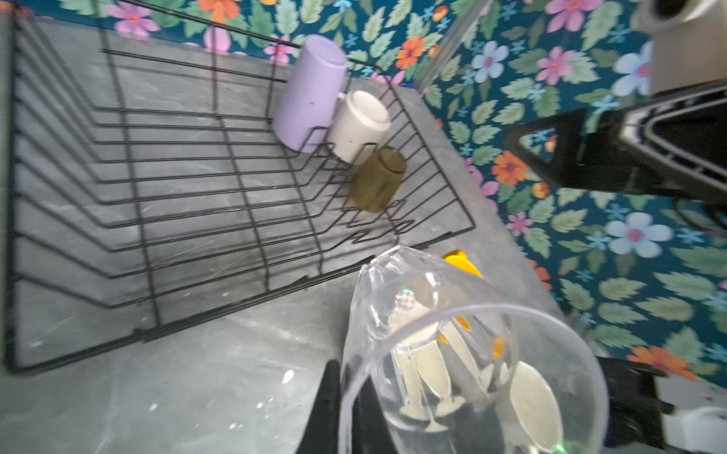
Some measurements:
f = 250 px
What distance separates pixel <84, 185> from the camera (inches)? Answer: 10.7 in
what's the real distance pixel <257, 173> to pixel <485, 153>
Give it in inches. Answer: 25.4 in
What distance is pixel <300, 387> from the camera at (inches)? Answer: 11.1 in
which is nearer, pixel <116, 295> or pixel <448, 89> Answer: pixel <116, 295>
What's the camera's distance to pixel <257, 173> (inches)? Answer: 14.9 in
Tell me the distance between pixel <448, 89> and pixel <116, 295>. Give it in inches. Answer: 34.6 in
Pixel <485, 153> is how far from the camera (inches)? Answer: 28.5 in
What's the distance to pixel <275, 190> from the camera position (inches)? Answer: 15.0 in
